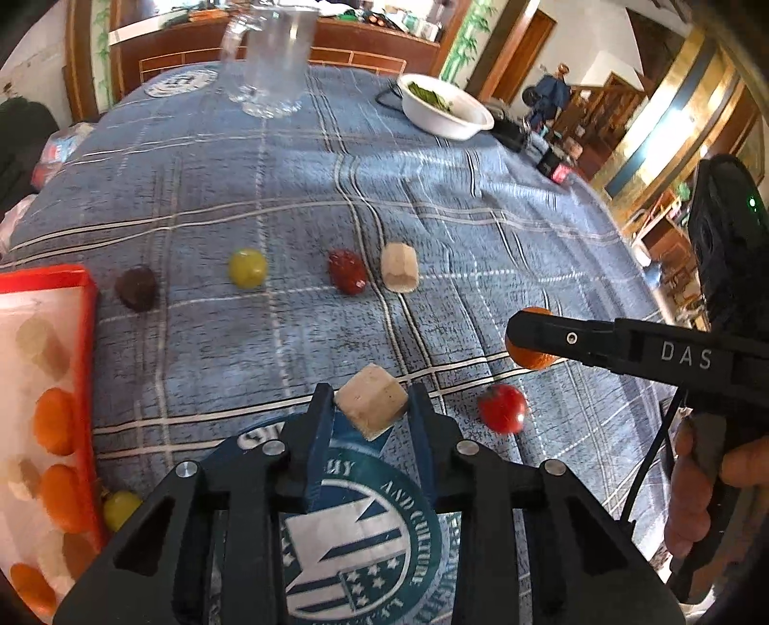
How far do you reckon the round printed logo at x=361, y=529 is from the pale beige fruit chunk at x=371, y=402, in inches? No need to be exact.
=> ~3 in
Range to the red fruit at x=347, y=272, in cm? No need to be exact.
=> It's roughly 18 cm from the lens.
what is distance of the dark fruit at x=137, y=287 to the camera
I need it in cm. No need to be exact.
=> 13 cm or so.
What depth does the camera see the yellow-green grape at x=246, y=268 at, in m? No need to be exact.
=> Around 0.16 m.
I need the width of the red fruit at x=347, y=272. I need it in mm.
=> 24 mm wide.
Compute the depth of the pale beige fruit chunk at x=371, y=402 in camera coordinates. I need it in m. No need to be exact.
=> It's roughly 0.11 m from the lens.
